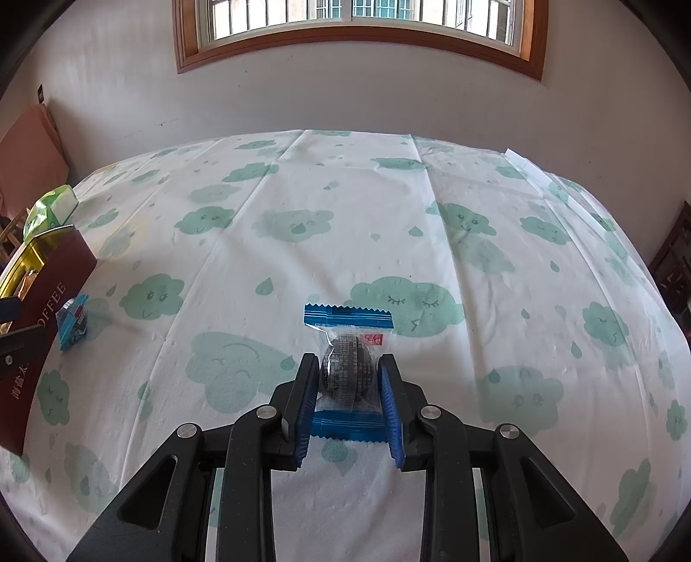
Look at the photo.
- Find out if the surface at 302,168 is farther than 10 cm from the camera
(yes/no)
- Yes
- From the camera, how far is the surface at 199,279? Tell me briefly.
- About 17.0 cm.
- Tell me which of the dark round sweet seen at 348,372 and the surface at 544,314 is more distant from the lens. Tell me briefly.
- Probably the surface at 544,314.
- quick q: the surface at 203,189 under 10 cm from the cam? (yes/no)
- No
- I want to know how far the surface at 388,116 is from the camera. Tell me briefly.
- Roughly 86.4 cm.
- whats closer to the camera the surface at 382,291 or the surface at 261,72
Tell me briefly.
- The closer one is the surface at 382,291.
